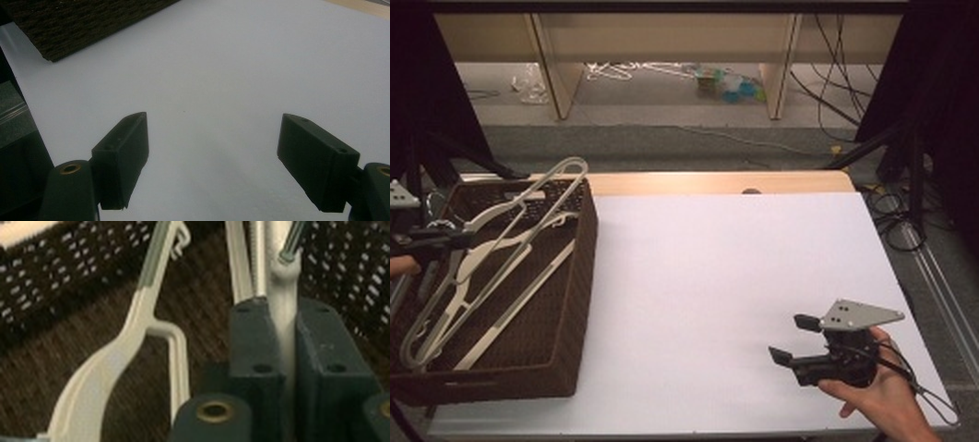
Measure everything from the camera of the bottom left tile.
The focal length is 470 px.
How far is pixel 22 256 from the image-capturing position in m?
0.31

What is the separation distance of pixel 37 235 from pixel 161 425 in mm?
146

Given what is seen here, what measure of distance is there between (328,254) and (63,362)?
0.650ft

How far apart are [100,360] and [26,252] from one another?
0.09 meters

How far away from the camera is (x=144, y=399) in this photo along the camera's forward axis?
0.32 meters

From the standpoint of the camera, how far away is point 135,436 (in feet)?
1.02

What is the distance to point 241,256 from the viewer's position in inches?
13.80

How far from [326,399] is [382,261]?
8.46 inches

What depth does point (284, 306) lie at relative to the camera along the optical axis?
0.338ft

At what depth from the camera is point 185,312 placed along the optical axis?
34.9 centimetres

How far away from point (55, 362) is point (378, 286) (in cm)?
22.5

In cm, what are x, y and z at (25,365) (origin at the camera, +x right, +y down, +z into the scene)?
(-11.8, 2.3, 34.5)

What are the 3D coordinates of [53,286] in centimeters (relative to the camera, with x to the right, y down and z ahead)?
(-10.0, -3.2, 34.4)

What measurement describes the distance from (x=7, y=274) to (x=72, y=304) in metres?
0.06

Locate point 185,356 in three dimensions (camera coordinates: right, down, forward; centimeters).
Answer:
(-0.5, 1.6, 30.7)

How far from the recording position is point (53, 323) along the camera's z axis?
0.36 meters

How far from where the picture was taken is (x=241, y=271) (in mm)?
344

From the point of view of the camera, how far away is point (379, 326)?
0.30m
